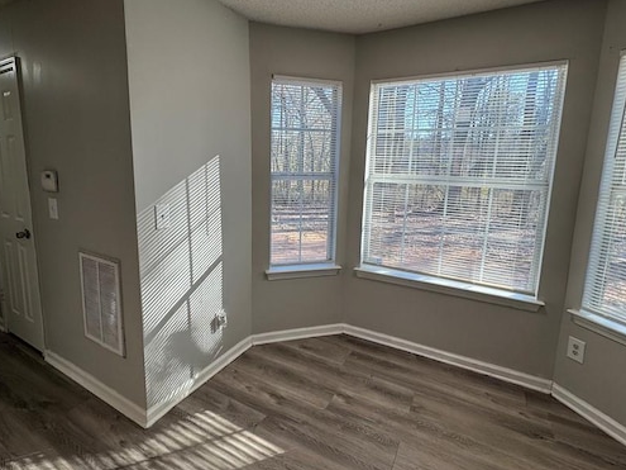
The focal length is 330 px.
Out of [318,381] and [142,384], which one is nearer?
[142,384]

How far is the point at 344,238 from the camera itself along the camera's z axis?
266 cm

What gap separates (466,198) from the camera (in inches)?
90.4

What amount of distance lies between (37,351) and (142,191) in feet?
5.75

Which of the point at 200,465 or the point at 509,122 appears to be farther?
the point at 509,122

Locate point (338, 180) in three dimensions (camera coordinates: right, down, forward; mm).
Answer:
(183, -430, 2528)

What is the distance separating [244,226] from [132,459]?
4.63ft

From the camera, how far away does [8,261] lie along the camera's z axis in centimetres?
230

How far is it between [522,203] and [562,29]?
0.99 m

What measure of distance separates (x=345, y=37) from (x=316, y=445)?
2.57m

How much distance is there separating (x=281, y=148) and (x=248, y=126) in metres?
0.29

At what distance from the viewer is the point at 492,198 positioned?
223 centimetres

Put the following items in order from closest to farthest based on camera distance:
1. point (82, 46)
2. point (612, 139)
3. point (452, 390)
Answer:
point (82, 46)
point (612, 139)
point (452, 390)

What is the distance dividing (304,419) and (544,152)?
2101 mm

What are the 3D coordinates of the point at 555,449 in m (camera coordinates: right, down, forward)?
(1.21, 1.06, 1.85)

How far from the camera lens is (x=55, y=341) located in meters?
2.13

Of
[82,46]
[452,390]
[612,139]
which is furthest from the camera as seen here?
[452,390]

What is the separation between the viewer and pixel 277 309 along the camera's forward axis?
2.62m

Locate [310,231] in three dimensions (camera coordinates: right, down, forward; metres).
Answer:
(-0.03, -0.04, 2.59)

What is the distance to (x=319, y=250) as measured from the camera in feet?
8.71

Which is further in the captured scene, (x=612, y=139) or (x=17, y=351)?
(x=17, y=351)

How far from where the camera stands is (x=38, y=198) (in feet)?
6.31

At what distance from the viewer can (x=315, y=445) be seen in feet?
5.78
